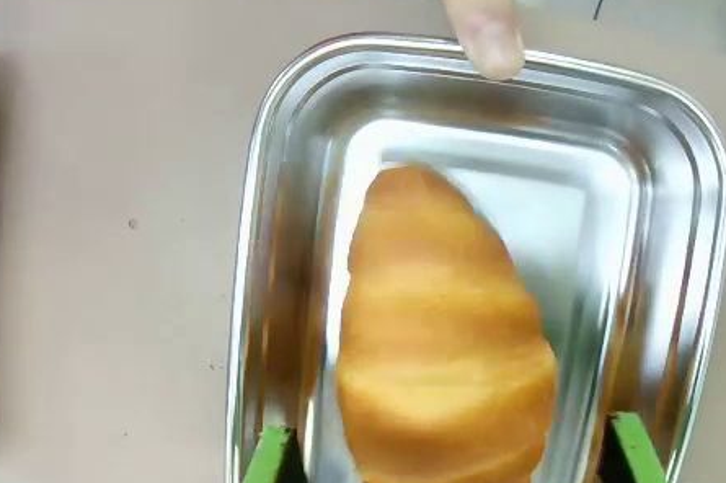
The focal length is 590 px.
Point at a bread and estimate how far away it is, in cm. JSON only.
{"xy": [447, 381], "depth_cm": 15.4}
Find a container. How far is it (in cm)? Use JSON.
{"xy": [679, 201], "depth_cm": 16.2}
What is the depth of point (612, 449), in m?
0.129
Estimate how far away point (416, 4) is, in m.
0.190
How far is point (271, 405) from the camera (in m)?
0.178
